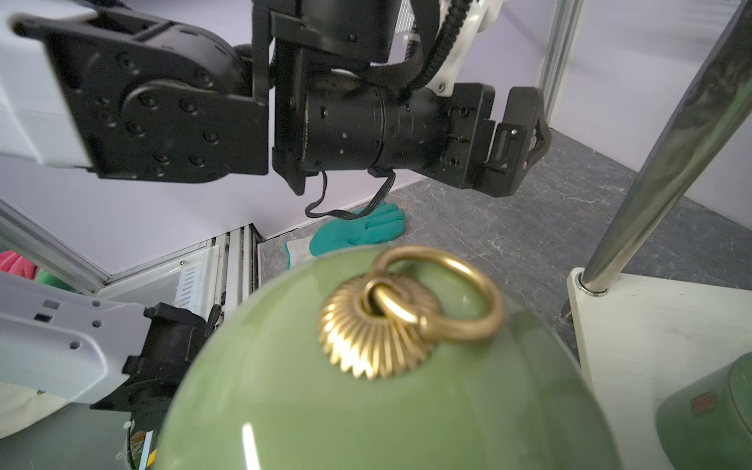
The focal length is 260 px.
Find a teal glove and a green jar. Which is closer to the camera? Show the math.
Teal glove: at (380, 227), depth ≈ 46.7 cm
Green jar: at (299, 425), depth ≈ 6.3 cm
Depths: 6.3 < 46.7
Closer to the camera: green jar
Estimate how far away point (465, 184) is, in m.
0.176
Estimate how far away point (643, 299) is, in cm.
27.3
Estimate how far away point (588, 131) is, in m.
0.532
